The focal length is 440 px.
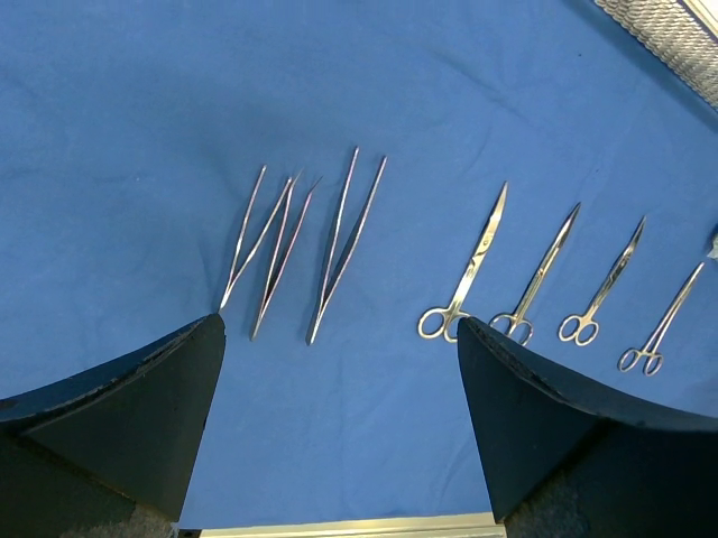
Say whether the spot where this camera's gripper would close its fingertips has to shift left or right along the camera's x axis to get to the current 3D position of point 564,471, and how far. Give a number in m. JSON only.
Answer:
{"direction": "right", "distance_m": 0.040}

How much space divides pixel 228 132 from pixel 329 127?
0.192 feet

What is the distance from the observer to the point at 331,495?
1.274 feet

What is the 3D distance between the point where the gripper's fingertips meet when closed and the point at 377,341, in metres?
0.195

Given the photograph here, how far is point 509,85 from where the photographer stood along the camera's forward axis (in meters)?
0.295

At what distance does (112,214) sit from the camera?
0.238 metres

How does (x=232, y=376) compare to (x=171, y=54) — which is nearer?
(x=171, y=54)

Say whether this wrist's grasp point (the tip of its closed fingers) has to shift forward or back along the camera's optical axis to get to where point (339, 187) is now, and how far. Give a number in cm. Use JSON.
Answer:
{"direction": "forward", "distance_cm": 13.0}

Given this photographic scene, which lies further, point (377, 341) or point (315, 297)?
point (377, 341)

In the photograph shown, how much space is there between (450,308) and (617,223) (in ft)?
0.576

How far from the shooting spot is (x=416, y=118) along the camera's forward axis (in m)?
0.280

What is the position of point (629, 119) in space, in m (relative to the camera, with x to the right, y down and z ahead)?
(0.216, -0.122, 0.345)

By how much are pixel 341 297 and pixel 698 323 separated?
44.8cm

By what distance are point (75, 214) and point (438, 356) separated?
27.7 centimetres

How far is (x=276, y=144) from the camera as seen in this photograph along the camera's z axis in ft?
0.836

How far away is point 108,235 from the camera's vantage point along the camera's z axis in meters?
0.241

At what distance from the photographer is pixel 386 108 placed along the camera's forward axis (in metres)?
0.270

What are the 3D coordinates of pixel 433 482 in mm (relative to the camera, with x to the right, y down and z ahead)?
(76, 207, 435)

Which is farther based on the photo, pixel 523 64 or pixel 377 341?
pixel 377 341

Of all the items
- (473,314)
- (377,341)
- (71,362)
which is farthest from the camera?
(473,314)

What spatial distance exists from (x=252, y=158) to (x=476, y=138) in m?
0.152

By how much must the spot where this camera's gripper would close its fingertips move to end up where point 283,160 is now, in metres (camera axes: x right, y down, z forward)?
(-0.038, -0.084, 0.111)

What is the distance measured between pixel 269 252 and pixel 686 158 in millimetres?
374

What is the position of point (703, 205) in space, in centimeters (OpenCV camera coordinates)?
(33.6, -6.6, 42.1)

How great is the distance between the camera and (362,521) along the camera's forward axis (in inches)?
16.35

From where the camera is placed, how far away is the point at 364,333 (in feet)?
1.090

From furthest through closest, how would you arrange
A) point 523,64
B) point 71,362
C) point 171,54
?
point 523,64 > point 71,362 > point 171,54
